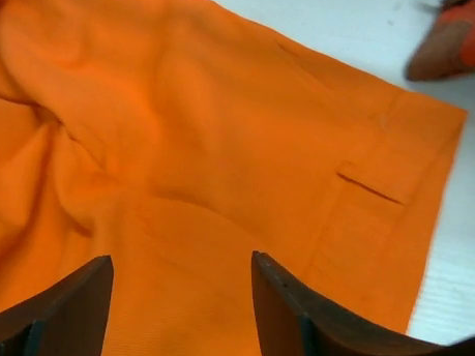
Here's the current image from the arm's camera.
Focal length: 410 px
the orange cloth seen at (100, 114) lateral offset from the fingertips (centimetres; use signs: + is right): -7
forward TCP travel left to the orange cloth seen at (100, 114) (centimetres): 19
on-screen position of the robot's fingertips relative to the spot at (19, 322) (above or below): above
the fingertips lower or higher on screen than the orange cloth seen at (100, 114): lower
